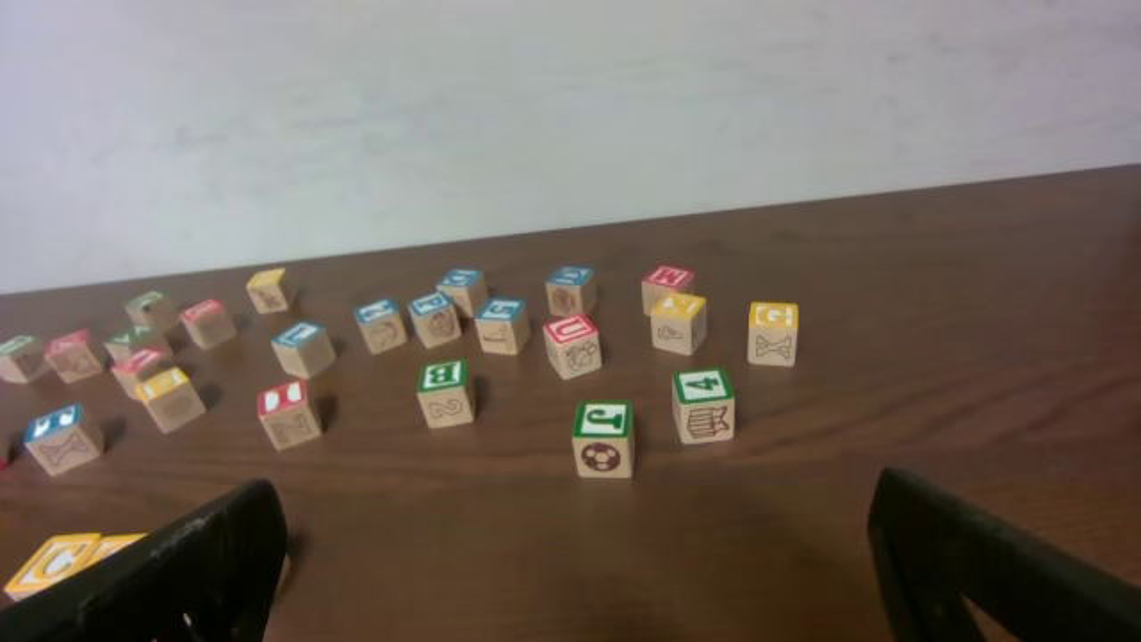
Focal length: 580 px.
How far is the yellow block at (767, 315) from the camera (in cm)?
36.6
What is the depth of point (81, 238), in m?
0.650
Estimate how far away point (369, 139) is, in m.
0.582
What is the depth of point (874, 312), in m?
0.418
